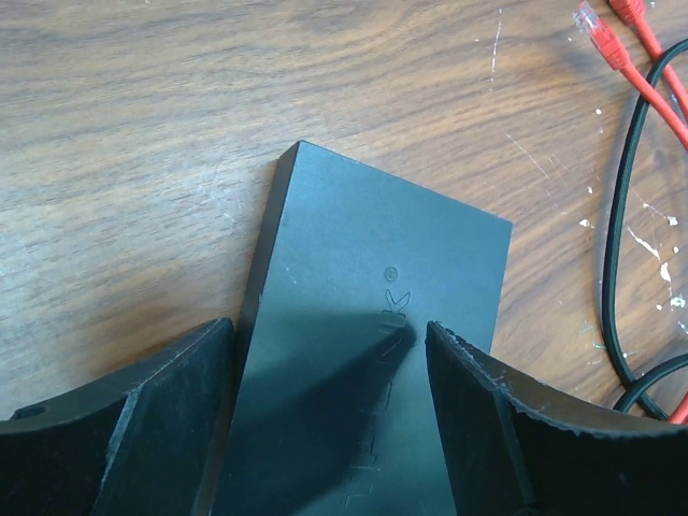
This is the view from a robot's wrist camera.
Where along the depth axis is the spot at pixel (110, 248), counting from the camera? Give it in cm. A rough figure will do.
Approx. 14 cm
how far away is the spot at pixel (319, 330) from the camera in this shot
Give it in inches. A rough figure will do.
Approx. 6 in
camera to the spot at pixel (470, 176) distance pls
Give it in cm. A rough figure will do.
Approx. 20 cm
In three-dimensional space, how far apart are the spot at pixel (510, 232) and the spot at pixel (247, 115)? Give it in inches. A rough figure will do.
Approx. 5 in
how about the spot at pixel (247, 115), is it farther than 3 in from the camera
Yes
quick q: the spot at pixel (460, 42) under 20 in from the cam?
Yes
